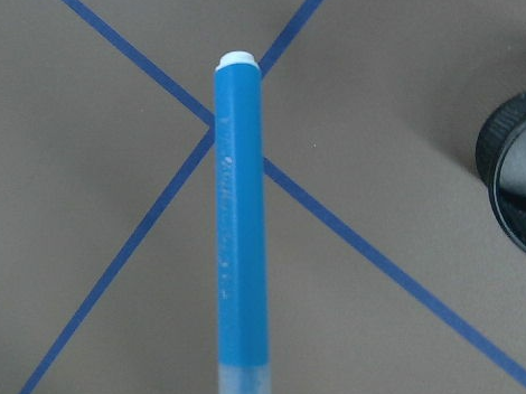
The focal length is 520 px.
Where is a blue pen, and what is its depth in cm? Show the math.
Pixel: (243, 349)
Edge pixels: (217, 243), (264, 242)
Apparent size = sqrt((264 - 217)^2 + (243 - 242)^2) = 47 px
Real size ≈ 1.4 cm
Depth = focal length * real size / apparent size = 520 * 1.4 / 47 = 15.5 cm
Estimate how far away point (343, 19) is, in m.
0.352
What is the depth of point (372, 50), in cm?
34.8
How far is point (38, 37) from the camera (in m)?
0.449
